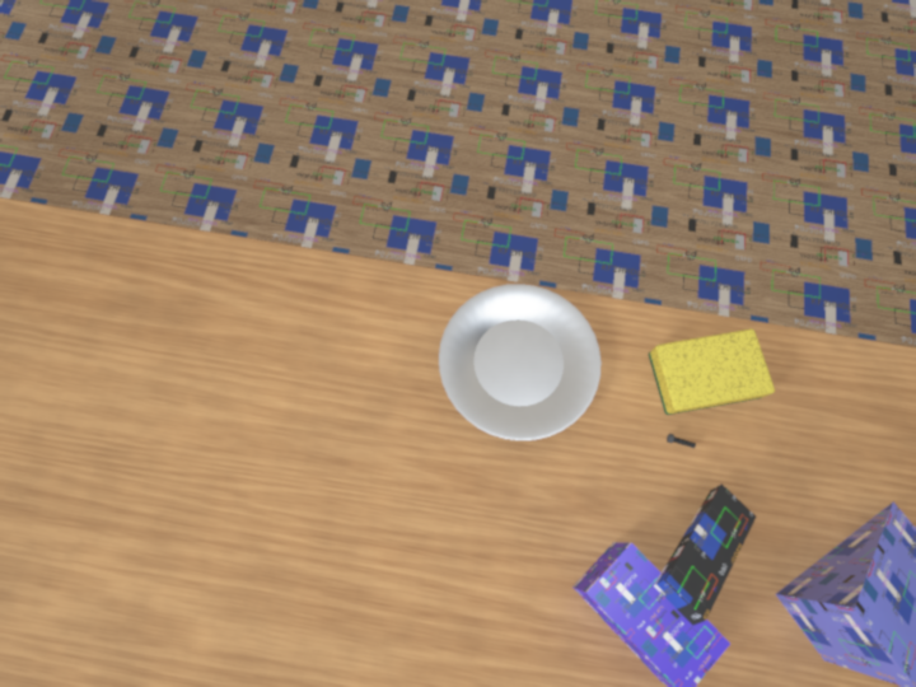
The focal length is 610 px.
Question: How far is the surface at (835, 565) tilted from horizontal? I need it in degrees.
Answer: 90

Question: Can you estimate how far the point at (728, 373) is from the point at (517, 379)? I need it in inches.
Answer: 8.0

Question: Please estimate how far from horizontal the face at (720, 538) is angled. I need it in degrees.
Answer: 29

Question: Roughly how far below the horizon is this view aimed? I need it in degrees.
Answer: 73

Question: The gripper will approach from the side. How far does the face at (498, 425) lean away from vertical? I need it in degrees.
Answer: 79

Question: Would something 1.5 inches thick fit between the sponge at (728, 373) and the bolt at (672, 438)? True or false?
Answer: False.

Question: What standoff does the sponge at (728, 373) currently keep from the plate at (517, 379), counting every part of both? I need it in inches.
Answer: 2.1

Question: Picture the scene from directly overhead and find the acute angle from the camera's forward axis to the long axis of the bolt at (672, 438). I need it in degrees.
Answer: 77

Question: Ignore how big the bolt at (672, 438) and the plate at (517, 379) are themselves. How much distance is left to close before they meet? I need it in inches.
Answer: 3.2

